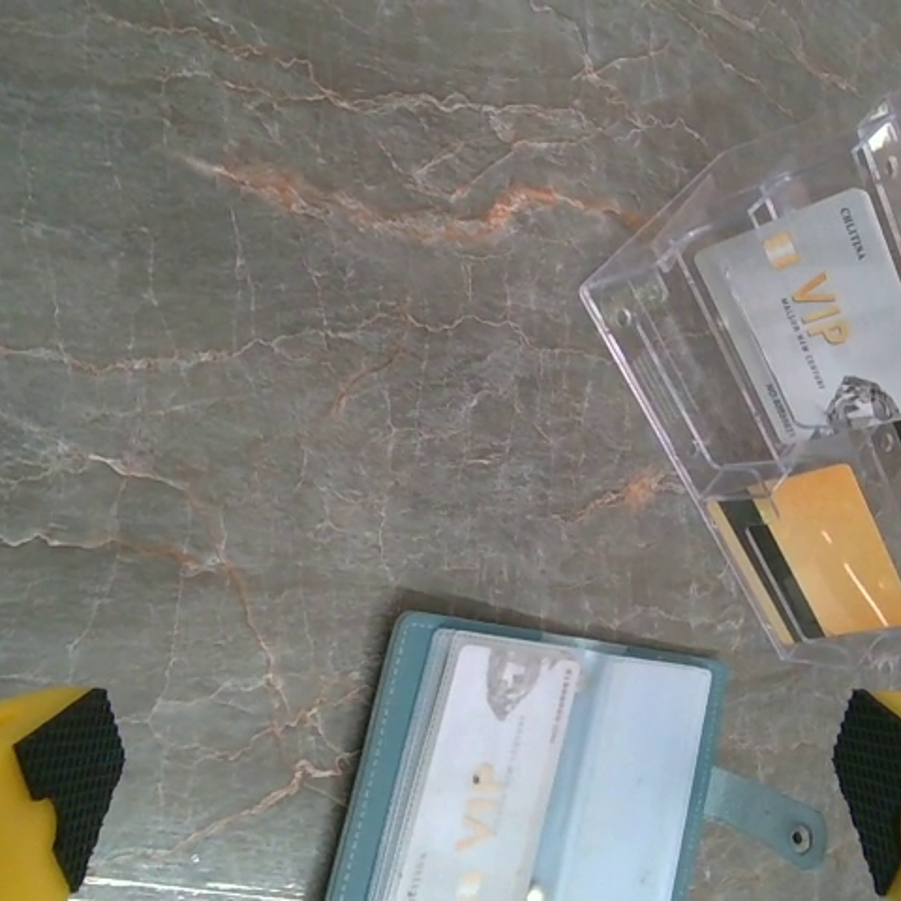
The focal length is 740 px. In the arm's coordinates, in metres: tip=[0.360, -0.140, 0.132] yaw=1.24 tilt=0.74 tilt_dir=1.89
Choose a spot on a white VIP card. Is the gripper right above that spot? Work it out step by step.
White VIP card: at (824, 310)
Where the gripper would land: (209, 578)
Offset right in the picture ≈ 0.189 m
Offset up in the picture ≈ 0.077 m
Picture right, in the arm's axes = (cos(yaw), sin(yaw)) = (cos(1.24), sin(1.24)) = (0.325, 0.946)
Picture up, in the arm's axes = (-sin(yaw), cos(yaw)) = (-0.946, 0.325)
Move = offset right × picture right + offset up × picture up = 0.189 × (0.325, 0.946) + 0.077 × (-0.946, 0.325) = (-0.011, 0.204) m
Goal = tip + move = (0.360, -0.140) + (-0.011, 0.204) = (0.349, 0.064) m
Length of the move = √((-0.011)² + 0.204²) = 0.204 m
Lined up (within 0.02 m)? 0.204 ≥ 0.02, so no
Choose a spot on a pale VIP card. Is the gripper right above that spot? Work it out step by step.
Pale VIP card: at (496, 770)
Where the gripper would land: (209, 578)
Offset right in the picture ≈ 0.084 m
Offset up in the picture ≈ -0.069 m
Picture right, in the arm's axes = (cos(yaw), sin(yaw)) = (cos(1.24), sin(1.24)) = (0.325, 0.946)
Picture up, in the arm's axes = (-sin(yaw), cos(yaw)) = (-0.946, 0.325)
Move = offset right × picture right + offset up × picture up = 0.084 × (0.325, 0.946) + (-0.069) × (-0.946, 0.325) = (0.093, 0.057) m
Goal = tip + move = (0.360, -0.140) + (0.093, 0.057) = (0.453, -0.083) m
Length of the move = √(0.093² + 0.057²) = 0.109 m
Lined up (within 0.02 m)? 0.109 ≥ 0.02, so no
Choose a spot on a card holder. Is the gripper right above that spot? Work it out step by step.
Card holder: at (534, 761)
Where the gripper would land: (209, 578)
Offset right in the picture ≈ 0.100 m
Offset up in the picture ≈ -0.072 m
Picture right, in the arm's axes = (cos(yaw), sin(yaw)) = (cos(1.24), sin(1.24)) = (0.325, 0.946)
Picture up, in the arm's axes = (-sin(yaw), cos(yaw)) = (-0.946, 0.325)
Move = offset right × picture right + offset up × picture up = 0.100 × (0.325, 0.946) + (-0.072) × (-0.946, 0.325) = (0.101, 0.071) m
Goal = tip + move = (0.360, -0.140) + (0.101, 0.071) = (0.461, -0.069) m
Length of the move = √(0.101² + 0.071²) = 0.123 m
Lined up (within 0.02 m)? 0.123 ≥ 0.02, so no
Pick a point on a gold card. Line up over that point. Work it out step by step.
Gold card: at (838, 554)
Where the gripper would land: (209, 578)
Offset right in the picture ≈ 0.233 m
Offset up in the picture ≈ -0.014 m (measured in the arm's xy plane; from this camera angle, the point appears above the landing spot)
Picture right, in the arm's axes = (cos(yaw), sin(yaw)) = (cos(1.24), sin(1.24)) = (0.325, 0.946)
Picture up, in the arm's axes = (-sin(yaw), cos(yaw)) = (-0.946, 0.325)
Move = offset right × picture right + offset up × picture up = 0.233 × (0.325, 0.946) + (-0.014) × (-0.946, 0.325) = (0.089, 0.216) m
Goal = tip + move = (0.360, -0.140) + (0.089, 0.216) = (0.449, 0.076) m
Length of the move = √(0.089² + 0.216²) = 0.234 m
Lined up already (within 0.02 m)? 0.234 ≥ 0.02, so no
